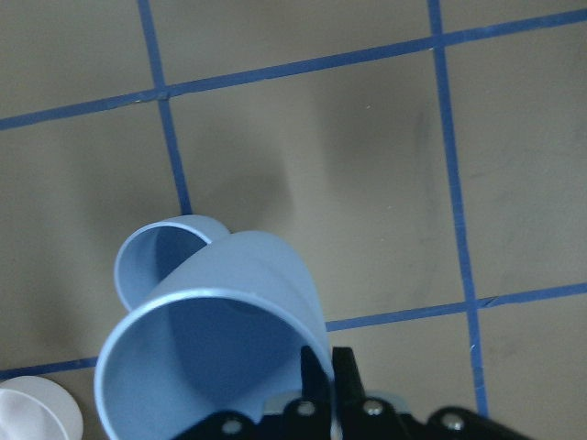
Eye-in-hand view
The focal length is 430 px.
true distance pixel [507, 16] to pixel [283, 24]	187 mm
sensor-to-pixel [213, 368] distance	199 mm
pixel [489, 376] range from camera	409 mm
pixel [489, 376] → pixel [140, 68] length	429 mm
depth gap pixel [13, 424] vs pixel [283, 24]	71 mm
